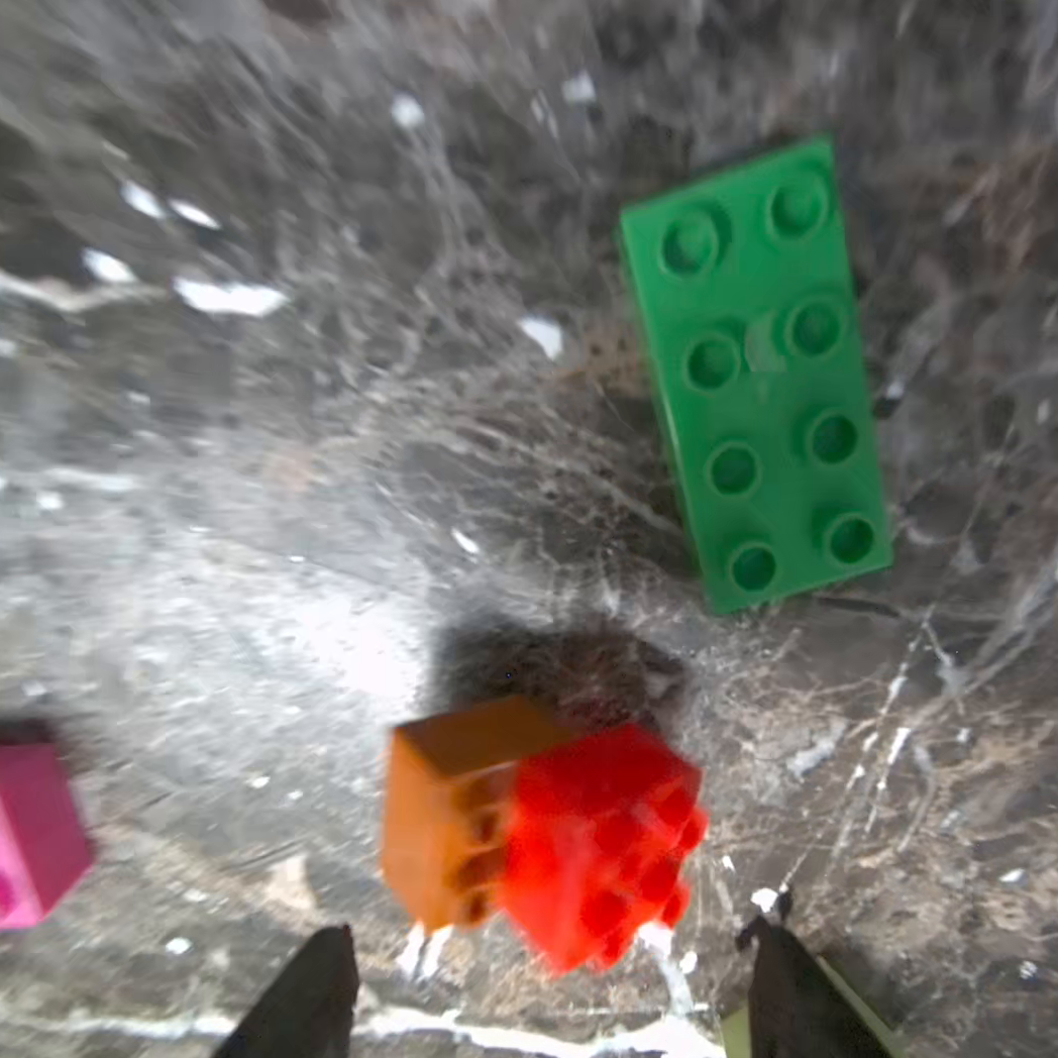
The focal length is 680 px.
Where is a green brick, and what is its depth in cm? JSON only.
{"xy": [738, 256], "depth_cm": 10.4}
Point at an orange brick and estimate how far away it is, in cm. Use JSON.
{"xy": [455, 756], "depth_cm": 12.1}
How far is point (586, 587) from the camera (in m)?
0.141
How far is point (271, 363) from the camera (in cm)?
13.0
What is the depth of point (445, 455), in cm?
13.4
